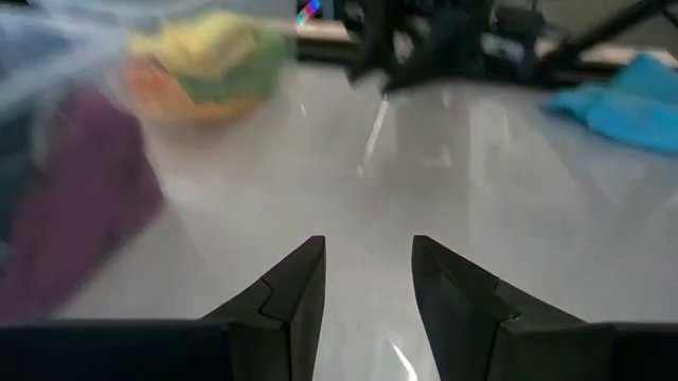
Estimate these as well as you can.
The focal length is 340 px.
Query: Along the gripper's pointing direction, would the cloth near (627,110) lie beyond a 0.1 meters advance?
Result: Yes
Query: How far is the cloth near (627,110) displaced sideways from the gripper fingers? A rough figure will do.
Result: Right by 30 centimeters
